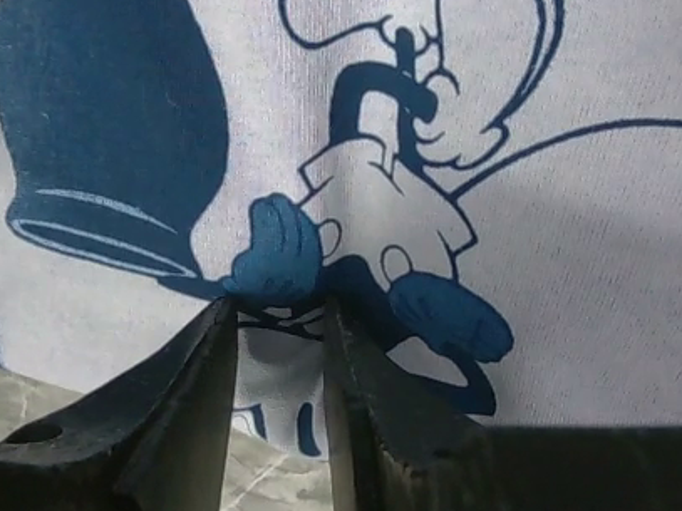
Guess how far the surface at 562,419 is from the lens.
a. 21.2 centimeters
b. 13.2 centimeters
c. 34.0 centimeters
b. 13.2 centimeters

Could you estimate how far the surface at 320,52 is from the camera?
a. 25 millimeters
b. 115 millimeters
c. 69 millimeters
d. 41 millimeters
b. 115 millimeters

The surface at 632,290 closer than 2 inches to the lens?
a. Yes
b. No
b. No

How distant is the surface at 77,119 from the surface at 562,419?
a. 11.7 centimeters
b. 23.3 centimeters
a. 11.7 centimeters

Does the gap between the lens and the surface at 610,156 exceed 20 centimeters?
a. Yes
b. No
b. No

